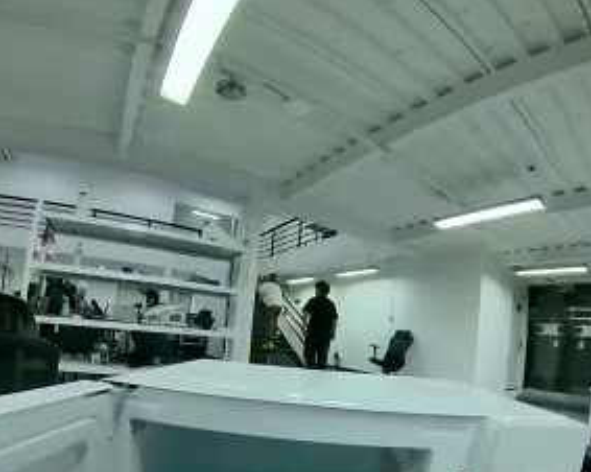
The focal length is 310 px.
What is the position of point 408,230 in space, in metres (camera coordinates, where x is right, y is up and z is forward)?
(1.627, 0.120, 4.488)

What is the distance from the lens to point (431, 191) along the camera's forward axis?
3.530 meters

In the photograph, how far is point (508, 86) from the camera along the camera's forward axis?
1.818 metres

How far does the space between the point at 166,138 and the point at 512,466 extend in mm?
3410

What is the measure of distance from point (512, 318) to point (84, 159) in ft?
20.135

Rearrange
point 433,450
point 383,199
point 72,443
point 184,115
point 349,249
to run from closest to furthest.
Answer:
1. point 72,443
2. point 433,450
3. point 184,115
4. point 383,199
5. point 349,249

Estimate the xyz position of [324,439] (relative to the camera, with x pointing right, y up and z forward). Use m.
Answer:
(0.024, -0.167, 0.222)

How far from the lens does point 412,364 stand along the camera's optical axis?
14.685 feet

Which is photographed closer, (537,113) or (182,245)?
(537,113)

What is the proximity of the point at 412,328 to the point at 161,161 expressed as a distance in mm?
4183

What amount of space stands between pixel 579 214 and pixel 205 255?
440.3cm

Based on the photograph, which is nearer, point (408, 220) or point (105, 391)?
point (105, 391)

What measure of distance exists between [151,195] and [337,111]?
2.769 meters

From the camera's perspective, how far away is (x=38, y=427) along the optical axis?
5.84 inches

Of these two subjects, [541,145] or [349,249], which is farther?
[349,249]

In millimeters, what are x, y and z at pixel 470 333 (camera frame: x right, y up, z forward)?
(2600, -1320, 4073)

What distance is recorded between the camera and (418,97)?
7.626 feet

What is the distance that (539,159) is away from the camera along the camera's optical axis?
103.96 inches

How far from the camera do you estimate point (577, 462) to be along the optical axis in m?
0.164

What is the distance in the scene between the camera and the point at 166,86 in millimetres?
1955

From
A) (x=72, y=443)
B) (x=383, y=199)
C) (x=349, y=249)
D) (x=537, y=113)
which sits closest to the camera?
(x=72, y=443)

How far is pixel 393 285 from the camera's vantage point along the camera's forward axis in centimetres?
498.7

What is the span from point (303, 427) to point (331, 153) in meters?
3.146
